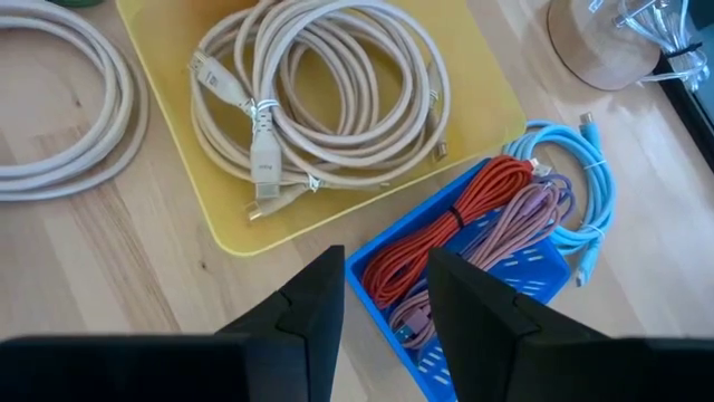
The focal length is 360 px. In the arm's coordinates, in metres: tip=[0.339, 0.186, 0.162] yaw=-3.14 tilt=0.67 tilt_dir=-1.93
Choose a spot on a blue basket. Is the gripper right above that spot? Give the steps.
Blue basket: at (524, 278)
Where the gripper would land: (305, 282)
Offset right in the image ~ 0.180 m
Offset up in the image ~ 0.005 m
Image right, in the arm's axes = (cos(yaw), sin(yaw)) = (cos(-3.14), sin(-3.14)) = (-1.000, -0.002)
Image up, in the arm's axes = (-sin(yaw), cos(yaw)) = (0.002, -1.000)
Move = offset right * image right + offset up * image up = 0.180 * (-1.000, -0.002) + 0.005 * (0.002, -1.000) = (-0.180, -0.005) m
New position = tip + move = (0.339, 0.186) + (-0.180, -0.005) = (0.159, 0.181) m
Length of the move = sqrt((-0.180)**2 + (-0.005)**2) = 0.180 m
Lined up (within 0.02 m)? 0.180 >= 0.02, so no
